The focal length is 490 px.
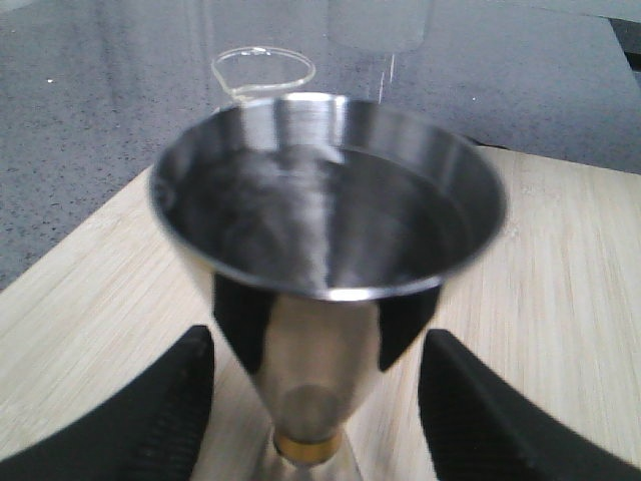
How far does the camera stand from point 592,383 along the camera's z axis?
18.0 centimetres

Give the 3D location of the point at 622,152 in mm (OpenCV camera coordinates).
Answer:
(218, -49, 361)

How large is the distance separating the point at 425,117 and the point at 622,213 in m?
0.164

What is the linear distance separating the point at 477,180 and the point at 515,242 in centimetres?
15.4

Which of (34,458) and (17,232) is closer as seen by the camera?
(34,458)

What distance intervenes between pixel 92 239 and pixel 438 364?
0.588ft

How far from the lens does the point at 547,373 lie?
0.600 feet

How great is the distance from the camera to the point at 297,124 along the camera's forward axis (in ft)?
0.393

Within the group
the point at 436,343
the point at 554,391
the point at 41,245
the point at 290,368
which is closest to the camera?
the point at 290,368

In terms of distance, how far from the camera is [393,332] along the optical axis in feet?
0.252

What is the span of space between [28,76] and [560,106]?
438mm

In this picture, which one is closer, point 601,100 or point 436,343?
point 436,343

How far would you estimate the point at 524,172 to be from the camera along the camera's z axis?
29.4cm

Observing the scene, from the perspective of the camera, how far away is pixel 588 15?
0.658 metres

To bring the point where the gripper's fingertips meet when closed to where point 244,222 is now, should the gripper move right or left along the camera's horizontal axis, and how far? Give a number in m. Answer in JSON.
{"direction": "left", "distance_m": 0.018}

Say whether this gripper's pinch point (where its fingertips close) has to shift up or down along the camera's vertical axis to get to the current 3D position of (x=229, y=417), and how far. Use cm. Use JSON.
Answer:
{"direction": "down", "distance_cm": 3.1}

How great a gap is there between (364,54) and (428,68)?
0.065 meters

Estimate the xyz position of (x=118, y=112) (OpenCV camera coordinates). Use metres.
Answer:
(-0.148, -0.078, 0.363)

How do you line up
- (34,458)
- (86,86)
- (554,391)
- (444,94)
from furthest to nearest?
(444,94) → (86,86) → (554,391) → (34,458)

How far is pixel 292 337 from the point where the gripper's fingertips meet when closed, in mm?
45

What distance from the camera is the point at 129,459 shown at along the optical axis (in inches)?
2.52

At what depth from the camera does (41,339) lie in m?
0.182

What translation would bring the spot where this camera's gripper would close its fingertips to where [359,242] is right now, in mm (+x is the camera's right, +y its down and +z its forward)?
(10, -28, 4)

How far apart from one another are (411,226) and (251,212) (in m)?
0.039

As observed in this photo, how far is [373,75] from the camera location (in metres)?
0.450

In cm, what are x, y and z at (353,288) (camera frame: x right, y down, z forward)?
(0.8, 1.6, 11.7)

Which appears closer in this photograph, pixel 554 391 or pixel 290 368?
pixel 290 368
